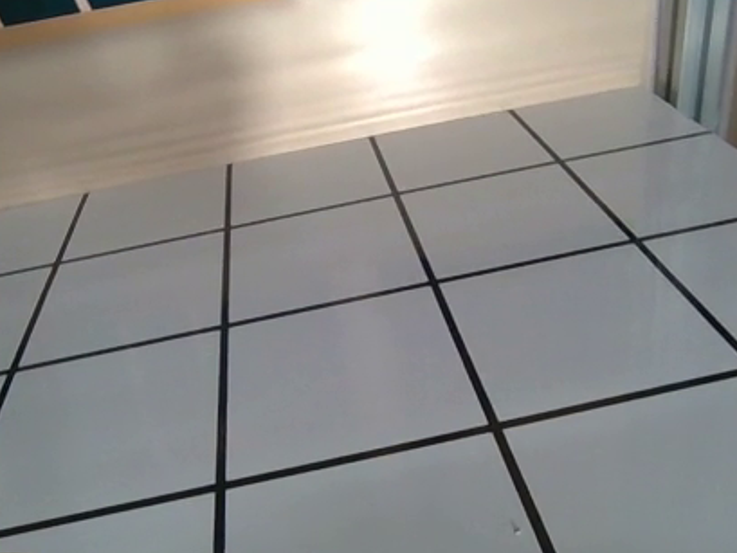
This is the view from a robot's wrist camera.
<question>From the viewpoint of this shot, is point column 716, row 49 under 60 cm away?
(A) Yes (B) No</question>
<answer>A</answer>
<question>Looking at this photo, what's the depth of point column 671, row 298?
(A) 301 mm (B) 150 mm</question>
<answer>A</answer>
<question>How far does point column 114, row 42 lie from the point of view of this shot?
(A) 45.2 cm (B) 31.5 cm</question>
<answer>A</answer>
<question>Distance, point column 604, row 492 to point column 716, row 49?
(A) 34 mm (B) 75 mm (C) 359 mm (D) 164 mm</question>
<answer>C</answer>
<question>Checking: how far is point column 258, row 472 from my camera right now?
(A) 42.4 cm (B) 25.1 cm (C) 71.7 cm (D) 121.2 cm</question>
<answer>B</answer>
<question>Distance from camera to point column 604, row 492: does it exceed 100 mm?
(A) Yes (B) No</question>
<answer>A</answer>
